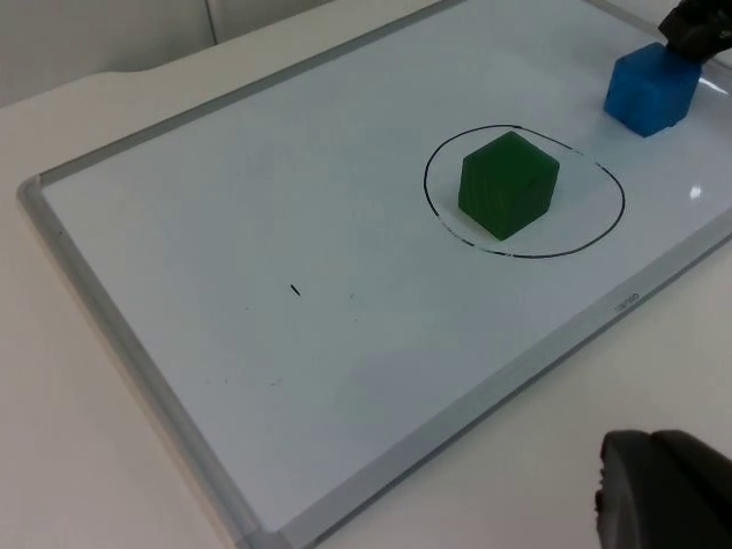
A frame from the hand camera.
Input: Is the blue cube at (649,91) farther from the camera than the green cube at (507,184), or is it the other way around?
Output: blue cube
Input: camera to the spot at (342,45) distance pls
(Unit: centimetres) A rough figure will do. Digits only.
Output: 72
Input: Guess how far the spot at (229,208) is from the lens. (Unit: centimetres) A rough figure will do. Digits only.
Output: 56
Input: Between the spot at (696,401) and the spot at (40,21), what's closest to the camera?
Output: spot at (696,401)
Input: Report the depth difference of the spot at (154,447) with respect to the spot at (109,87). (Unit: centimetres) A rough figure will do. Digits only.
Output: -26
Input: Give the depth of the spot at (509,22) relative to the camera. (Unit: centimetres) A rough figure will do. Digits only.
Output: 74
